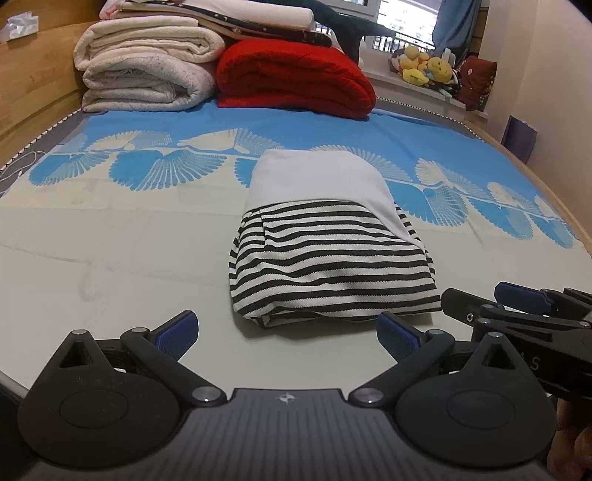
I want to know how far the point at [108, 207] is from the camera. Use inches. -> 16.2 in
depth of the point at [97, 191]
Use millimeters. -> 439 mm
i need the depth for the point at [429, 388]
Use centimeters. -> 5.7 cm
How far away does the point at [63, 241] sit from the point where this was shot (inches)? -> 13.3 in
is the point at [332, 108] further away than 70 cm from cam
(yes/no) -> yes
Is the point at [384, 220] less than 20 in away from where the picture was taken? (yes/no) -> yes
